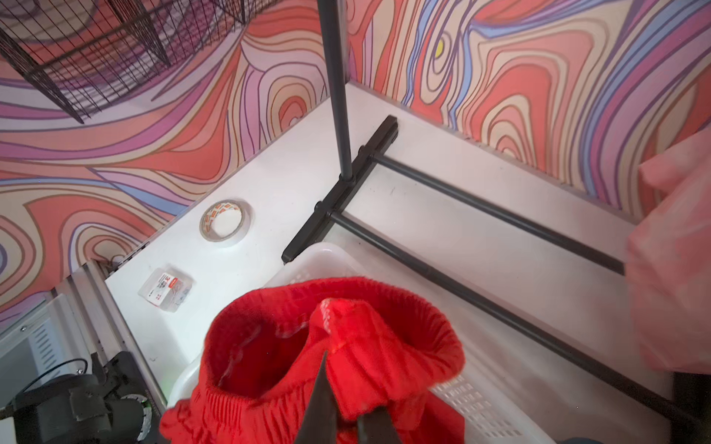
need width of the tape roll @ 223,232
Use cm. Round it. 10 centimetres.
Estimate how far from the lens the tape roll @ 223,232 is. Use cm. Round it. 50 centimetres.
